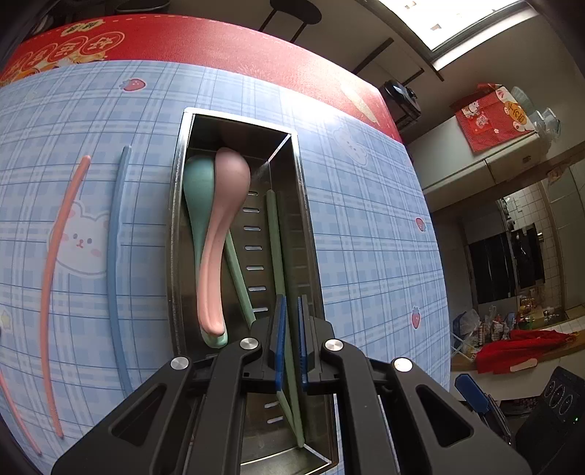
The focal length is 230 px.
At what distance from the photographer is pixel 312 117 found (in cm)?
26.6

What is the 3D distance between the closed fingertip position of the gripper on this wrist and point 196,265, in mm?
67

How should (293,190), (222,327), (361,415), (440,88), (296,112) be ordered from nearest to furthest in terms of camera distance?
(361,415) < (222,327) < (293,190) < (296,112) < (440,88)

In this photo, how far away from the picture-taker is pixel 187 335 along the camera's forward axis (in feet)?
0.43

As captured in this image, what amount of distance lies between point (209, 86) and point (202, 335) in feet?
0.81

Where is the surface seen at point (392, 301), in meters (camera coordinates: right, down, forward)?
(0.120, 0.070, 0.242)

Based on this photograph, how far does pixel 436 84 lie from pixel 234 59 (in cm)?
158.3

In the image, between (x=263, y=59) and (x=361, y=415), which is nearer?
(x=361, y=415)

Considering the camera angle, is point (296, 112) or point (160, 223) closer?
point (160, 223)

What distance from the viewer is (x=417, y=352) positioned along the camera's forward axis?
24.8cm

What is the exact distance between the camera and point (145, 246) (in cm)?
13.2

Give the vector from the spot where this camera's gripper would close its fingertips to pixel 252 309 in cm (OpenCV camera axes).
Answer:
(-2.8, 1.4, 2.8)

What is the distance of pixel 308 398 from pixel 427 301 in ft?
0.80

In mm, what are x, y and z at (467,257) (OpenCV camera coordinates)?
(2460, 200, 2423)

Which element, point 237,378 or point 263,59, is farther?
point 263,59

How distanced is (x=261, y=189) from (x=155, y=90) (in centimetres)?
16.1

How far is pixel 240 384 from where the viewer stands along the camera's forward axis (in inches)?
2.35

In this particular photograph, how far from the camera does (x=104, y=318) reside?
0.10 meters

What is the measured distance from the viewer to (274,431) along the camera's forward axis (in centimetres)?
13.4

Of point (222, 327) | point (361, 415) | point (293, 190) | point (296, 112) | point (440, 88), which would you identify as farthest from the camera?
point (440, 88)

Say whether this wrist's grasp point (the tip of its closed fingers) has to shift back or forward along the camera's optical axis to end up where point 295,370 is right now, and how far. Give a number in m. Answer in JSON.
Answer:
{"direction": "forward", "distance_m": 0.024}

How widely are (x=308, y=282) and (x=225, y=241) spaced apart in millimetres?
66

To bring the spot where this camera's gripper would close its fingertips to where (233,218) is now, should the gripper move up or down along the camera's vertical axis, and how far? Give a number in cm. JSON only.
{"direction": "up", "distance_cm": 5.2}

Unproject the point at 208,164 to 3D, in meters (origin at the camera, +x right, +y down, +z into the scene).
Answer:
(-0.060, -0.058, 0.151)

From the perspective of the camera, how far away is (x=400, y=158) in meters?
0.37

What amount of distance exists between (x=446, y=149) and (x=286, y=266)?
168.2cm

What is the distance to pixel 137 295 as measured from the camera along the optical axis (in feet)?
0.40
